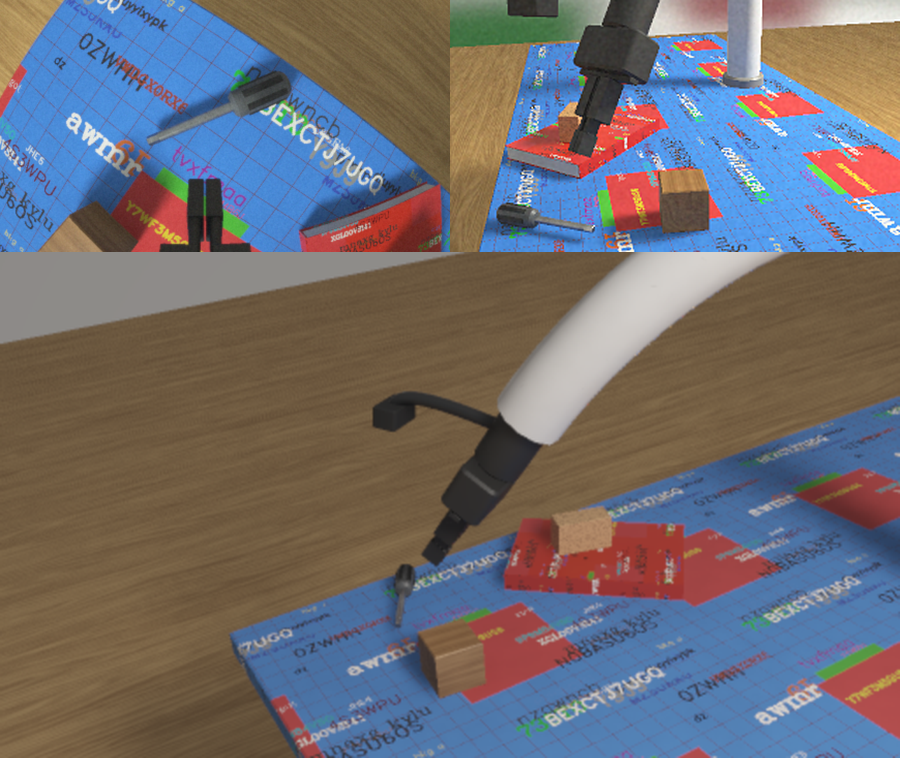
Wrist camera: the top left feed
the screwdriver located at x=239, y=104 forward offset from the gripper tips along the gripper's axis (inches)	3
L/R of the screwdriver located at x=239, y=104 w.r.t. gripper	right
